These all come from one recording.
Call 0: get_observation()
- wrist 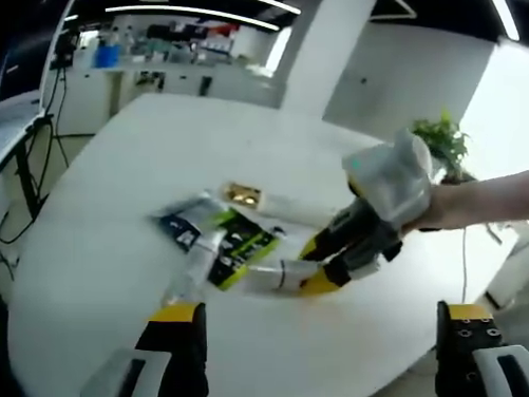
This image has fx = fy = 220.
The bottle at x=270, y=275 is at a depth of twenty-four centimetres.
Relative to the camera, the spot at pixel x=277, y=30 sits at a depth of four hundred forty-seven centimetres.
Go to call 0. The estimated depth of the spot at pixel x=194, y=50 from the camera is three hundred eighty-four centimetres.
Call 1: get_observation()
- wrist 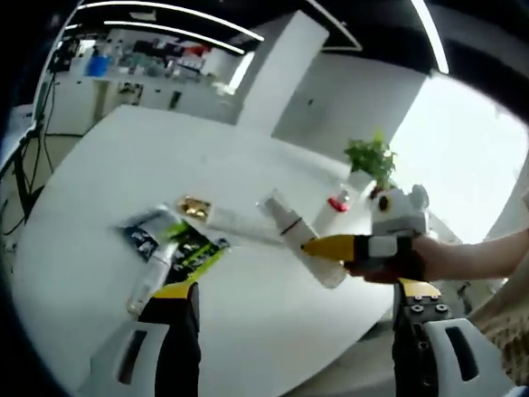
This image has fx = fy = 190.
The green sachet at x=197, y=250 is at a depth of twenty-nine centimetres.
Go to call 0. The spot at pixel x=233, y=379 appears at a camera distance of fifteen centimetres.
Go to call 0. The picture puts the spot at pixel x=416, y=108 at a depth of two hundred twelve centimetres.
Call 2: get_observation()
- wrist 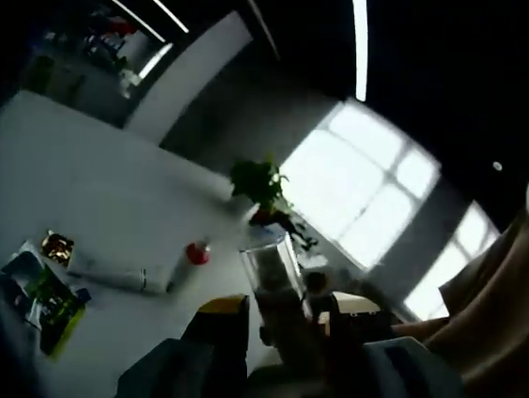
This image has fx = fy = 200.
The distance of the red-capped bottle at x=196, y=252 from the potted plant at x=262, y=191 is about seventy-eight centimetres.
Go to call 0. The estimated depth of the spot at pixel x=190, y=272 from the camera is twenty-one centimetres.
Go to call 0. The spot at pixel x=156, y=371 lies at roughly fourteen centimetres from the camera.
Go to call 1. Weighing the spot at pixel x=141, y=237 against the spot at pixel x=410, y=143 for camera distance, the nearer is the spot at pixel x=141, y=237.
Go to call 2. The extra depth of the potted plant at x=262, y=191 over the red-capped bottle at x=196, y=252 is seventy-six centimetres.
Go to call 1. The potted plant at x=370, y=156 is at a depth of ninety-three centimetres.
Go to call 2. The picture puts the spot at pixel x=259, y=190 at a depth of one hundred six centimetres.
